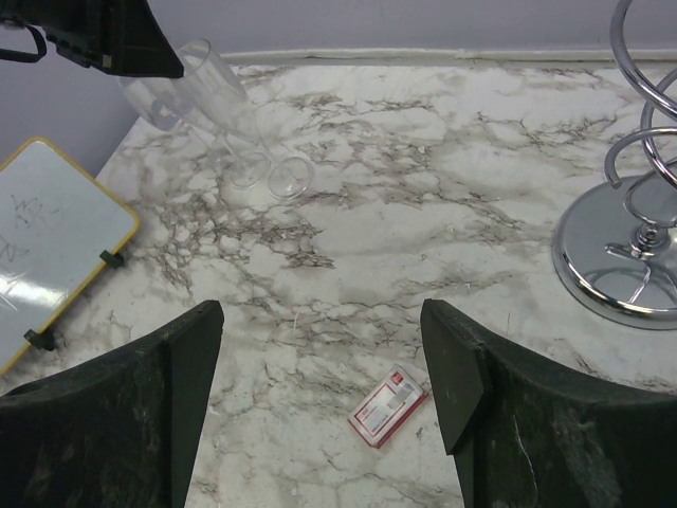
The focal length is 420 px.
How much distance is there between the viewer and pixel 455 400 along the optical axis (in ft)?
0.362

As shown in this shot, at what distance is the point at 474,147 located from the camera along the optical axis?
49.4 centimetres

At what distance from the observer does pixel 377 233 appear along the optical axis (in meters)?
0.488

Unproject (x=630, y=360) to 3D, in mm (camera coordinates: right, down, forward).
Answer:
(241, 86, 341)

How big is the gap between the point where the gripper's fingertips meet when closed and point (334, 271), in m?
0.335

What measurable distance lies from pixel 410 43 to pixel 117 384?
0.654 m

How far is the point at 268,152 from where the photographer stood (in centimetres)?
61.9

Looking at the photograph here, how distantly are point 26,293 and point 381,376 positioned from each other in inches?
20.52

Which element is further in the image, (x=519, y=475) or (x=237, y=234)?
(x=237, y=234)

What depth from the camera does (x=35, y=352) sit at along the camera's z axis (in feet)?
1.985

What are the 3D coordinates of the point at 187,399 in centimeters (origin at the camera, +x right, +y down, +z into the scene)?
(-4.2, 3.9, 11.4)

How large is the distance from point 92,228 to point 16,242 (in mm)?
106

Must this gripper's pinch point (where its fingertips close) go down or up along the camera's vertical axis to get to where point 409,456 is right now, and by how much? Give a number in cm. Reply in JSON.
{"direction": "down", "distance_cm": 16.0}

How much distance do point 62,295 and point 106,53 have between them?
40.3 centimetres

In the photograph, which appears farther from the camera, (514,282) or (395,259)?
(395,259)

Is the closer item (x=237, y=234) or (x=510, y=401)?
(x=510, y=401)

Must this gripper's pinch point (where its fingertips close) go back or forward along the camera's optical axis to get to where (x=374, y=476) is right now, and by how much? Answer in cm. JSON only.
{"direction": "forward", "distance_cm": 22.1}

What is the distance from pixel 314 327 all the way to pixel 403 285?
10.8cm

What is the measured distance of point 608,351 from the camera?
0.350m

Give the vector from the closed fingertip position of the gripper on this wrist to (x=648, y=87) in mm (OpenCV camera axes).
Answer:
(143, -93, 32)

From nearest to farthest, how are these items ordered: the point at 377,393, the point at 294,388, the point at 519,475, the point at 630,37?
the point at 519,475 → the point at 377,393 → the point at 294,388 → the point at 630,37

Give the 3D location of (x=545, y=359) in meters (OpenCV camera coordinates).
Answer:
(0.045, 0.023, 0.091)

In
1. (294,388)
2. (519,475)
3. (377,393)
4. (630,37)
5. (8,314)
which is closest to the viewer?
(519,475)

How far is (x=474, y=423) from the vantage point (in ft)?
0.314

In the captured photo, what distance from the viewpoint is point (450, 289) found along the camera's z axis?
16.71 inches

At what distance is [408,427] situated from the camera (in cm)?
37.9

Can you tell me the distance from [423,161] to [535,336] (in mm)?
244
